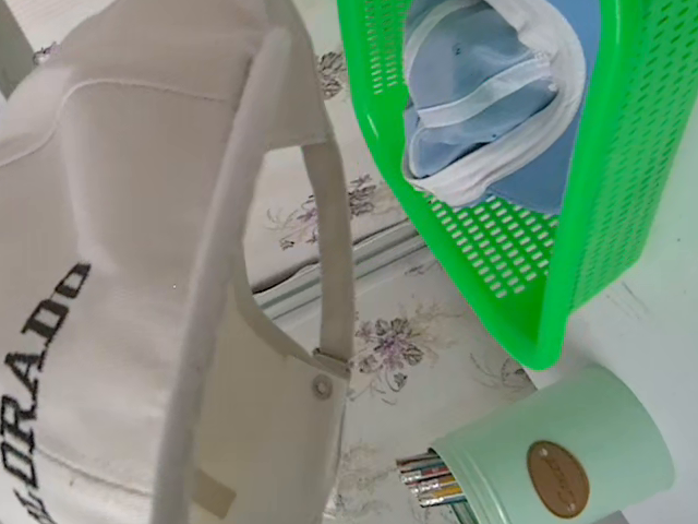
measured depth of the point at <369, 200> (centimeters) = 94.5
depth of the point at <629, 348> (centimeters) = 65.4
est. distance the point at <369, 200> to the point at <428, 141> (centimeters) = 36.3
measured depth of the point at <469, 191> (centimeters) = 58.6
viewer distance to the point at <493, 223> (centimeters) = 63.1
